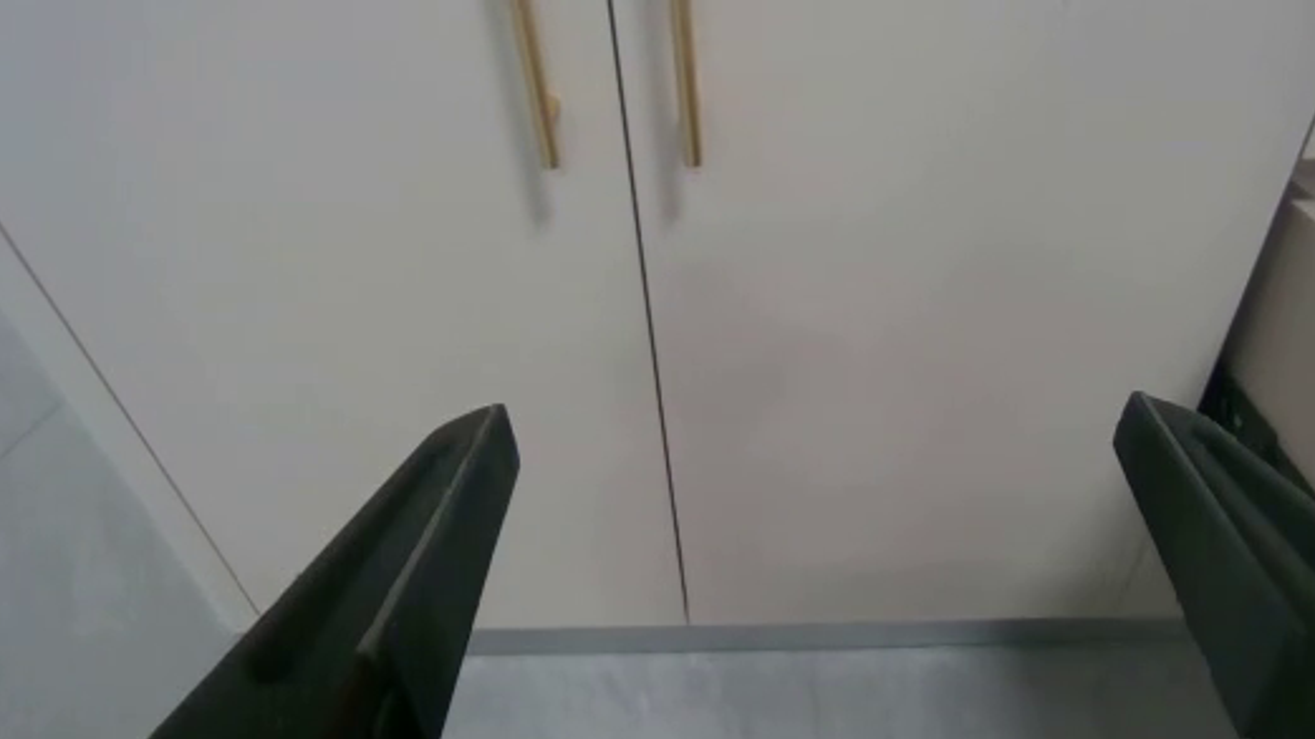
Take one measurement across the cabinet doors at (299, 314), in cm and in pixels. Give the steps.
Physical size ≈ 38.5 cm
Edges: (61, 314), (644, 314)
Size in pixels = 644 - 61 = 583 px
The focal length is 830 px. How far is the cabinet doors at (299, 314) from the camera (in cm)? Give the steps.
Depth = focal length × physical size / size in pixels = 830 × 38.5 / 583 = 54.8 cm
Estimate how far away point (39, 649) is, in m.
0.56
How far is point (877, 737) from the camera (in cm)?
79.0
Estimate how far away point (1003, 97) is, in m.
0.46
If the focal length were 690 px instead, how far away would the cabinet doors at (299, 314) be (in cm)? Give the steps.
Depth = focal length × physical size / size in pixels = 690 × 38.5 / 583 = 45.6 cm
